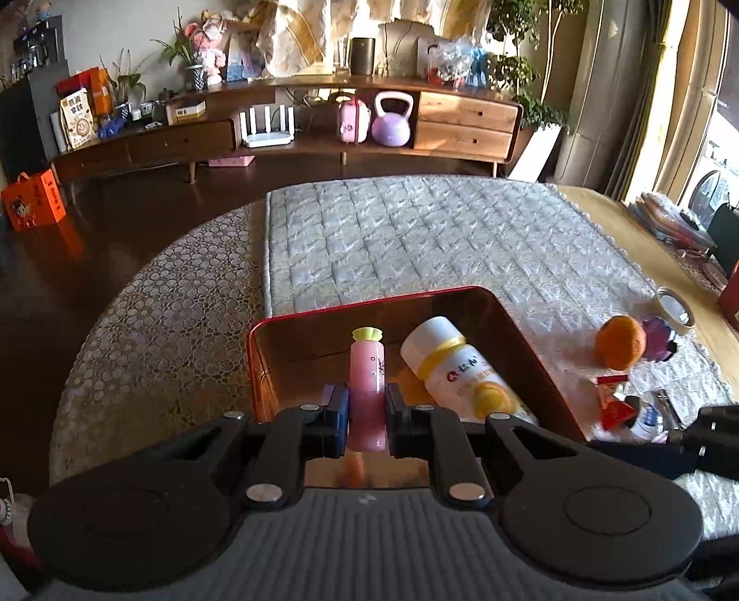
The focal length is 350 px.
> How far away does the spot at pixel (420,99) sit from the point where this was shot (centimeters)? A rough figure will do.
131 cm.
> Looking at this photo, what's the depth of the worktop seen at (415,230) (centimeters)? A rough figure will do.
41 cm.
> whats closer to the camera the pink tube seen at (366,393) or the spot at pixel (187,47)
The pink tube seen at (366,393).
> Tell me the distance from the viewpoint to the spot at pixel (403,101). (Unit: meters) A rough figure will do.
1.36 m.
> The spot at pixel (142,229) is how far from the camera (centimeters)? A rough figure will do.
123 cm.
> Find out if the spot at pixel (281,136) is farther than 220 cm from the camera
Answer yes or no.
No.
